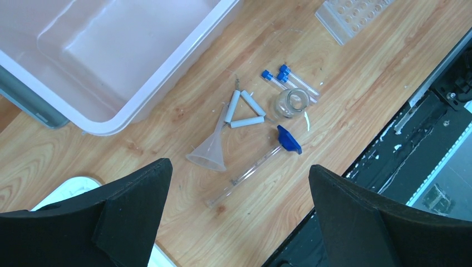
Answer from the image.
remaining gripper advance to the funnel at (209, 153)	0.129 m
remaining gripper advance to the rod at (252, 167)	0.136 m
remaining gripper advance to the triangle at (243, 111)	0.208 m
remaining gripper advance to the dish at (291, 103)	0.171 m
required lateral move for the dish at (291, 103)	Right
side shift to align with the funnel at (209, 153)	Left by 0.048 m
